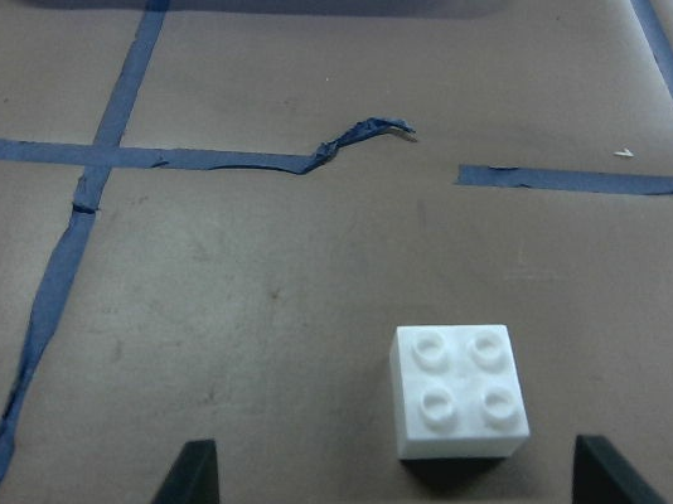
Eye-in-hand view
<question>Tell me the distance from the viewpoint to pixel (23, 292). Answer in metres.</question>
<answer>0.189 m</answer>
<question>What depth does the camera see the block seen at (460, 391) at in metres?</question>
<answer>0.153 m</answer>
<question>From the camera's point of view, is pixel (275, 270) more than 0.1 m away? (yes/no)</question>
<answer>Yes</answer>
